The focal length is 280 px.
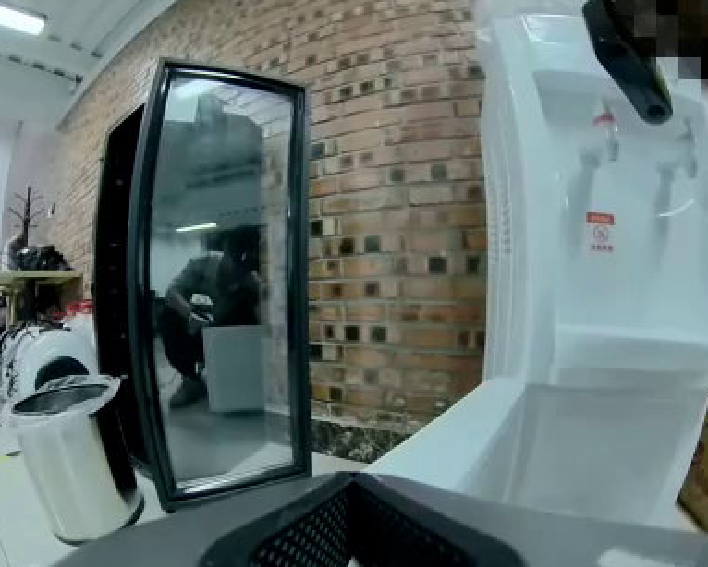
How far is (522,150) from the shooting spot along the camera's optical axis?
261 mm

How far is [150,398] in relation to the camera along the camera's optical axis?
45.0cm

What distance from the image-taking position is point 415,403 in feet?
2.25

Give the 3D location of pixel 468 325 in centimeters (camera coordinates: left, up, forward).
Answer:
(-28.1, -9.8, 65.1)

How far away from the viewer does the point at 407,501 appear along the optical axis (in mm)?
73

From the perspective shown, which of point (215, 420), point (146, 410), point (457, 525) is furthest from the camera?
point (215, 420)

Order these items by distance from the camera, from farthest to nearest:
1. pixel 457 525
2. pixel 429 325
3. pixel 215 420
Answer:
pixel 429 325
pixel 215 420
pixel 457 525

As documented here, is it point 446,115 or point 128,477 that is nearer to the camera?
point 128,477

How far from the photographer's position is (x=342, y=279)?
78.0 centimetres

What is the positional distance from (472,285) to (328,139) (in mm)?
590

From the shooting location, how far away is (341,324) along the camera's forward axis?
30.50 inches

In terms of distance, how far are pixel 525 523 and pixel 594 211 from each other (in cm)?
33.4

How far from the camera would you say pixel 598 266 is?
0.827ft

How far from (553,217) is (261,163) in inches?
23.82

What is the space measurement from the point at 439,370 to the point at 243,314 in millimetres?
497

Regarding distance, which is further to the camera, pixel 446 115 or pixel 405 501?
pixel 446 115

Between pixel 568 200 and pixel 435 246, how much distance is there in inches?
16.92

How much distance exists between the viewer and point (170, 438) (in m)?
0.47

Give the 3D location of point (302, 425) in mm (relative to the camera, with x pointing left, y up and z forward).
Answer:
(128, -345, 614)

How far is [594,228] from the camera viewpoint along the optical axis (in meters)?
0.26

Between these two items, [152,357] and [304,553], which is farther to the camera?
[152,357]

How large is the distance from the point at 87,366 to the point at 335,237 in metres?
0.87

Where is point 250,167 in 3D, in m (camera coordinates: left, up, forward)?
(0.236, 0.277, 0.622)
